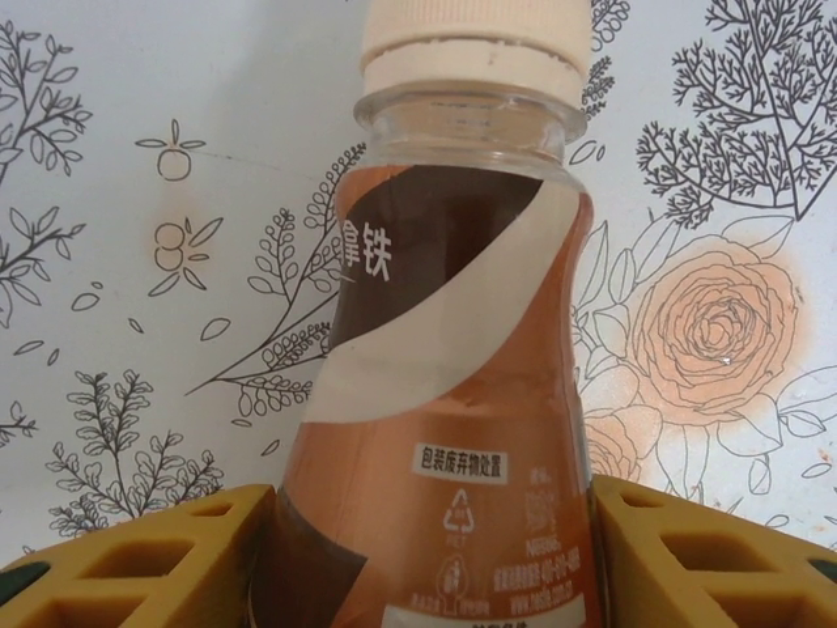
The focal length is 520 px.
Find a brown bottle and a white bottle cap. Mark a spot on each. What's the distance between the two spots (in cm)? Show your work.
Brown bottle: pixel (434, 504), depth ≈ 6.4 cm
White bottle cap: pixel (525, 45), depth ≈ 6.5 cm
Offset in the image plane ≈ 5.9 cm
Depth offset = 6.5 − 6.4 = 0.1 cm
Straight-line distance = √(offset in the image plane² + depth offset²) = √(5.9² + 0.1²) = 5.9 cm
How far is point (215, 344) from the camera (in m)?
0.099
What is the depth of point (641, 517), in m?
0.074
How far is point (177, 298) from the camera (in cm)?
9.6
